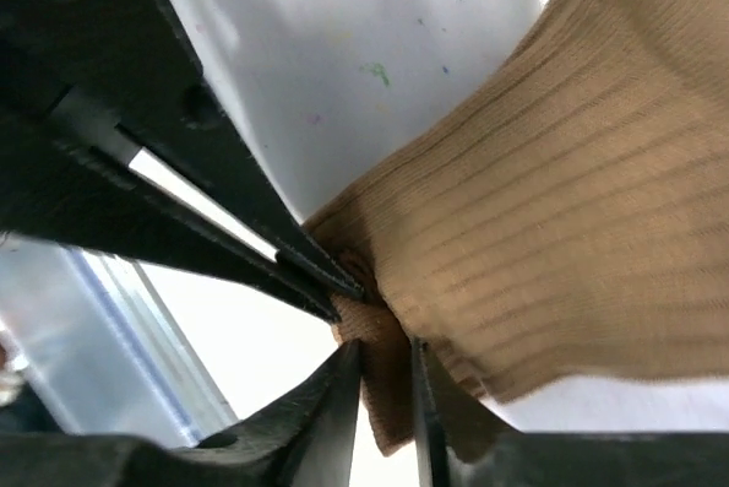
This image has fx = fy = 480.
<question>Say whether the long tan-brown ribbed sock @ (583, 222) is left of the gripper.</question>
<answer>No.</answer>
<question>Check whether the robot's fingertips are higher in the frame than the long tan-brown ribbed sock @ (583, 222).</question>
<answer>No.</answer>
